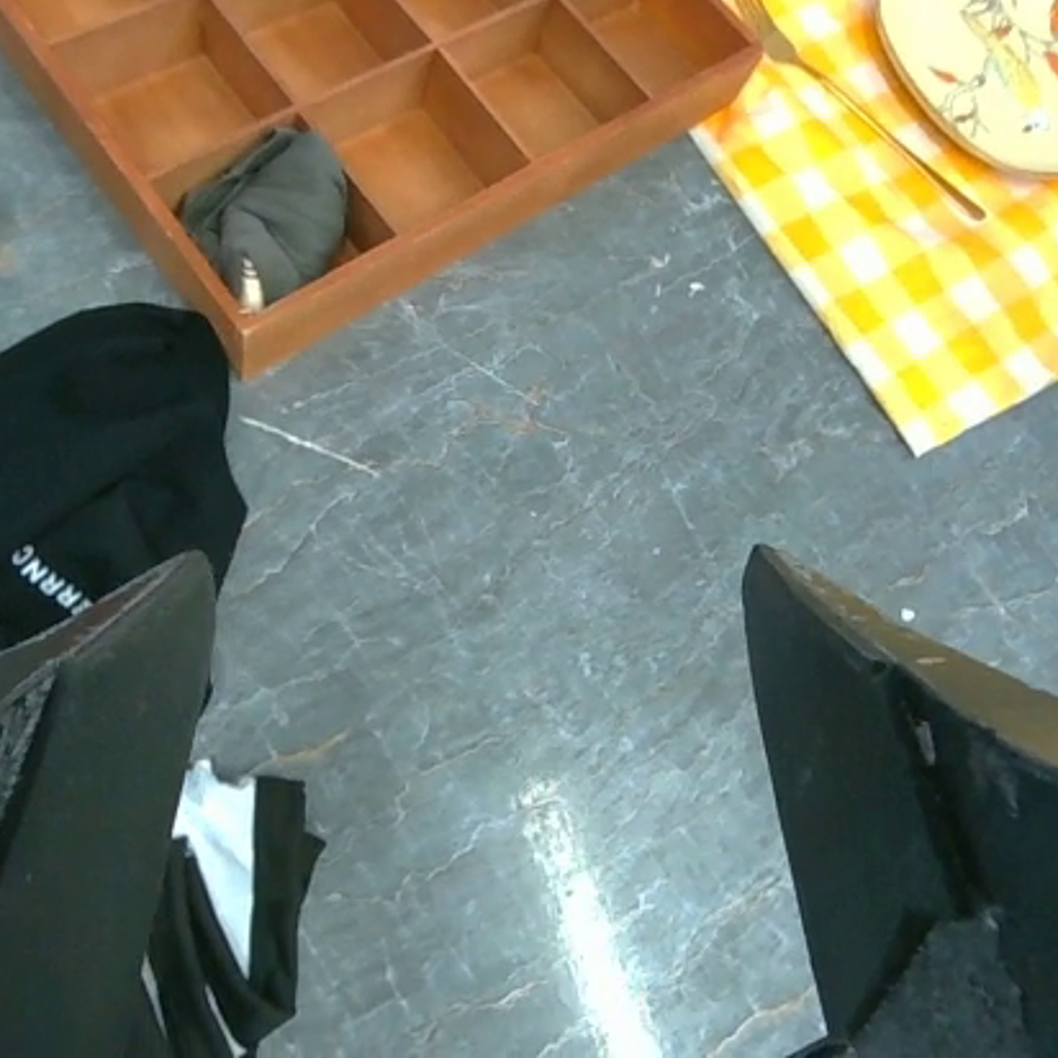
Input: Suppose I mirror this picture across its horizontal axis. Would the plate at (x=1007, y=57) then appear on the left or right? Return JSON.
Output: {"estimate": "right"}
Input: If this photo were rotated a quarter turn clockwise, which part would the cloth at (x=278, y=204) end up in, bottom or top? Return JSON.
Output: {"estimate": "top"}
